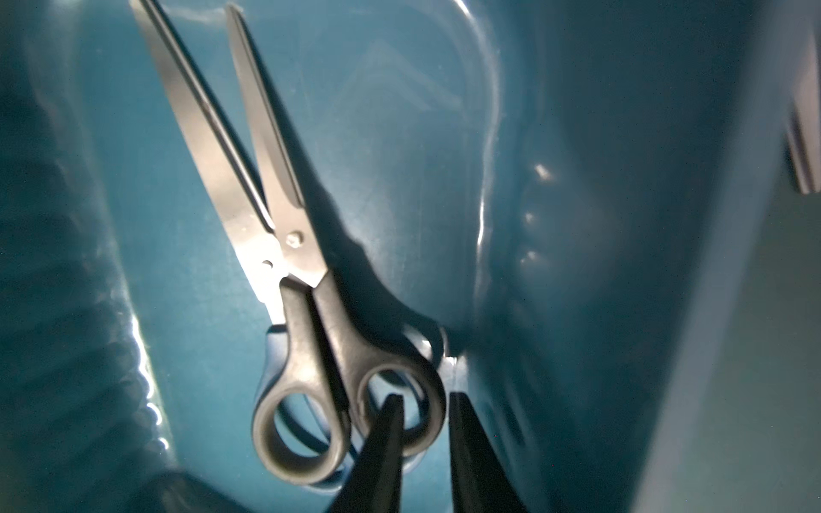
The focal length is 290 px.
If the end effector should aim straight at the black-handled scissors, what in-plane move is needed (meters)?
In the wrist camera view, aligning the jaws with the black-handled scissors takes a move of 0.052 m to the left and 0.052 m up.

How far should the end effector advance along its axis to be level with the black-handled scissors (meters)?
For the fingertips to be even with the black-handled scissors, the arm must advance 0.031 m.

